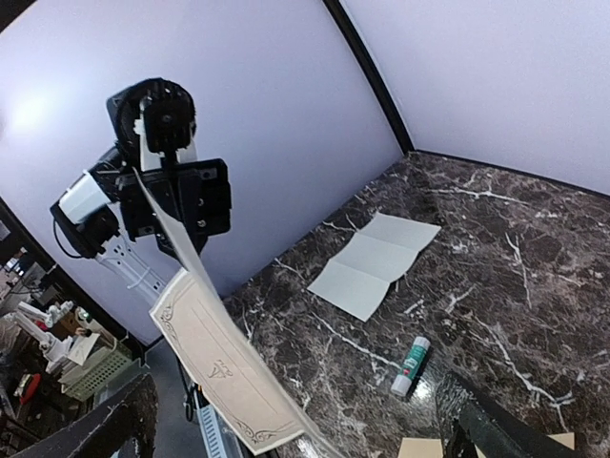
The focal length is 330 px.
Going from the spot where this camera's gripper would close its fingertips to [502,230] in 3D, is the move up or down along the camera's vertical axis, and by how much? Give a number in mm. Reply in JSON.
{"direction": "up", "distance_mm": 51}

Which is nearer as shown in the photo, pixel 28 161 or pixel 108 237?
pixel 108 237

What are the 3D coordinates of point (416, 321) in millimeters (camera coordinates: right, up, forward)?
(193, -147, 488)

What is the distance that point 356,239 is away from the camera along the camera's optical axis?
0.73 m

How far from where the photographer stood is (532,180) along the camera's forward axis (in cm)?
55.3

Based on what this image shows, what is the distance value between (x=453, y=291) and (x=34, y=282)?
3.771ft

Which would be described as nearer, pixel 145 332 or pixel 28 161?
pixel 28 161

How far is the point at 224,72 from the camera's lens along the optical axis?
71.8 cm

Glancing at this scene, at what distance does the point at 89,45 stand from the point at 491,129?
942 mm

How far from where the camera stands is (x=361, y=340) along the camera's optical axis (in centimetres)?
51.9

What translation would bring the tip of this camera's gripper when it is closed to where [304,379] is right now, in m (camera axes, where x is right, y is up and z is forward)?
(0.014, -0.201, 0.421)

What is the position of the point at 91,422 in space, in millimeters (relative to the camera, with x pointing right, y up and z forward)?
(-51, -48, 61)

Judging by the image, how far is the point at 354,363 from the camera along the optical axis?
49.1cm

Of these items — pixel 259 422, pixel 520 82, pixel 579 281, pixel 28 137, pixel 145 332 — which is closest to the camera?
pixel 259 422

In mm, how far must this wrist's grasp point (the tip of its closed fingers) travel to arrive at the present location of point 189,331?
224

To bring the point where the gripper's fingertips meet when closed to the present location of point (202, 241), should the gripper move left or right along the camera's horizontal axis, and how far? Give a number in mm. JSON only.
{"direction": "left", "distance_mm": 84}

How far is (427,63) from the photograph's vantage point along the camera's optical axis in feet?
2.16

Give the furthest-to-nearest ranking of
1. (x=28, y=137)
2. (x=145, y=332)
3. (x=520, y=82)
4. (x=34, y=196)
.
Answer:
(x=145, y=332)
(x=34, y=196)
(x=28, y=137)
(x=520, y=82)

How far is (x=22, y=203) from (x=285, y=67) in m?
0.76

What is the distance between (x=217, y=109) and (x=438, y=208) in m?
0.56

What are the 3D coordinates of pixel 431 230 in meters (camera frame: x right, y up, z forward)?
(0.275, -0.001, 0.627)

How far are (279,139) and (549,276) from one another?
674 mm

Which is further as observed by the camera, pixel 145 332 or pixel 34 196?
pixel 145 332

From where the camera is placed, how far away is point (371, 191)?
870 millimetres

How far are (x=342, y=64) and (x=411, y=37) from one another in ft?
0.75

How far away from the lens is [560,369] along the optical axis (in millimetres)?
290

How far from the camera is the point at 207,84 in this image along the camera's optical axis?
71.0 centimetres
